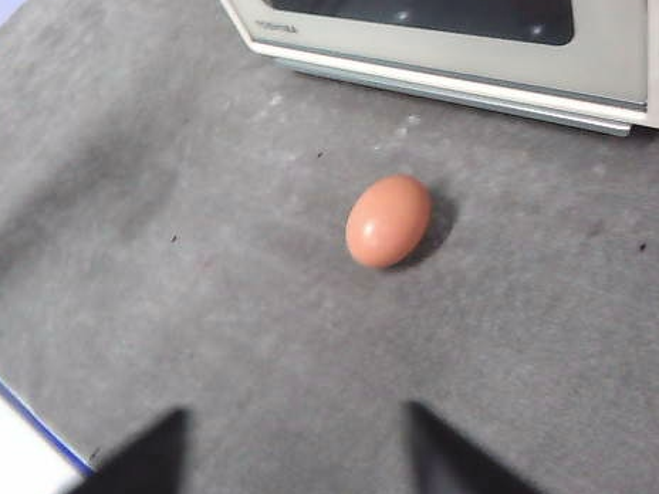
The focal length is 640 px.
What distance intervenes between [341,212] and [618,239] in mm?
162

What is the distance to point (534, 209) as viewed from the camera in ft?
1.20

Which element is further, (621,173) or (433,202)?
(433,202)

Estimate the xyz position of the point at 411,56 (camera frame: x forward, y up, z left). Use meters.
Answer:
(0.402, 0.117, -0.050)

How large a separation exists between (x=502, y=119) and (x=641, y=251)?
0.12m

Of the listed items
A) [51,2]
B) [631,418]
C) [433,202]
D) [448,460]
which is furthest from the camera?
[51,2]

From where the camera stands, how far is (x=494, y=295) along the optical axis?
345mm

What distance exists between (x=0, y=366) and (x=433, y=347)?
0.32m

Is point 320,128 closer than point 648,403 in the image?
No

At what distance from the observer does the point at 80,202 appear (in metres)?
0.53

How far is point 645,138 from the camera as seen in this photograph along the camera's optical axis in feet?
1.19

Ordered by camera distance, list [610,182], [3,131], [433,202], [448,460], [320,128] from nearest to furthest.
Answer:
1. [448,460]
2. [610,182]
3. [433,202]
4. [320,128]
5. [3,131]

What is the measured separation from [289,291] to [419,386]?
10.7 centimetres

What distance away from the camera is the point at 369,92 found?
468 millimetres

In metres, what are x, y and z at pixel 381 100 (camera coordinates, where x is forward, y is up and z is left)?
(0.459, 0.104, -0.036)

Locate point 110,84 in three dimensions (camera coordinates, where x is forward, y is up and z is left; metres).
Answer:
(0.611, 0.156, 0.210)

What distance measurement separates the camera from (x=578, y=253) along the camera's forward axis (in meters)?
0.34

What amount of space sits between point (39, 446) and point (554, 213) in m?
0.36

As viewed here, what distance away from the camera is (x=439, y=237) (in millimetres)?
378

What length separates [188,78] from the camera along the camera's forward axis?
0.56 metres

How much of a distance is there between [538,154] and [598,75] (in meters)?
0.06

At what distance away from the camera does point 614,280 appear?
1.069 ft

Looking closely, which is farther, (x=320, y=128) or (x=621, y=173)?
(x=320, y=128)
